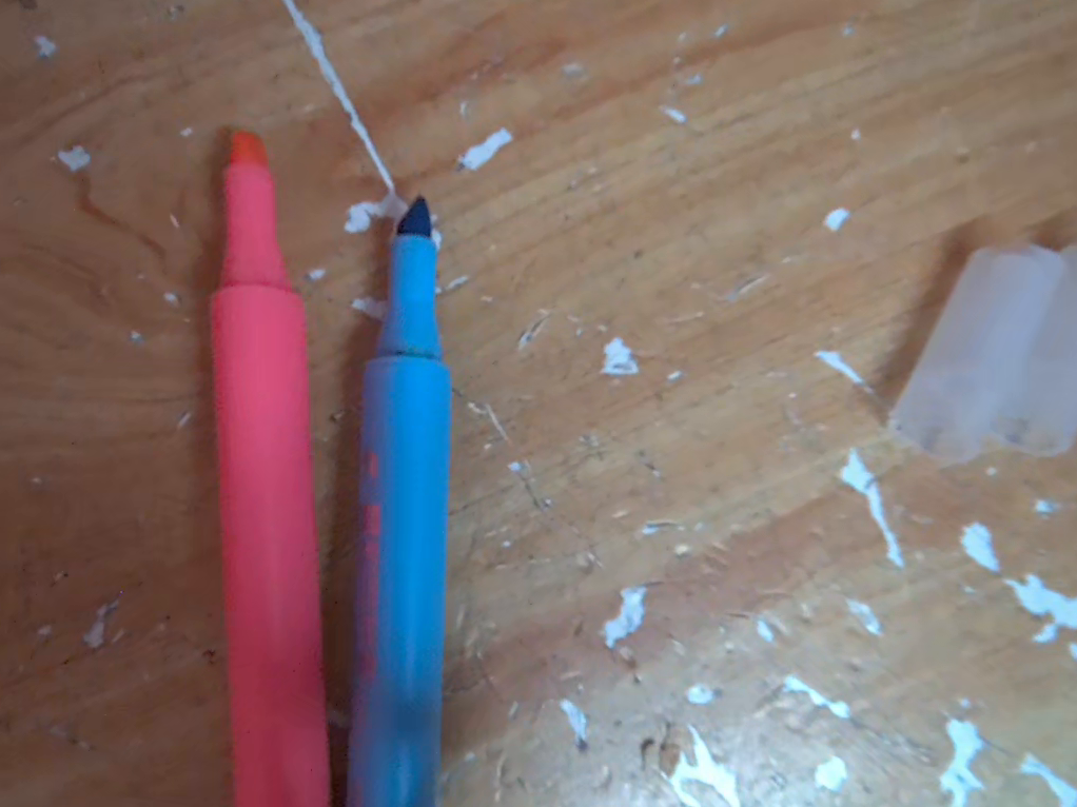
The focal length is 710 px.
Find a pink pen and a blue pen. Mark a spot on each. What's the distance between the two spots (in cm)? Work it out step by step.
Pink pen: at (268, 588), depth ≈ 11.6 cm
Blue pen: at (405, 588), depth ≈ 11.6 cm
Gap across the image ≈ 2.2 cm
Depth gap = 11.6 - 11.6 = 0.0 cm
Total distance = √(gap across the image² + depth gap²) = √(2.2² + 0.0²) = 2.2 cm
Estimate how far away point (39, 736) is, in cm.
12.2
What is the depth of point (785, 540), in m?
0.136
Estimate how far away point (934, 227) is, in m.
0.139
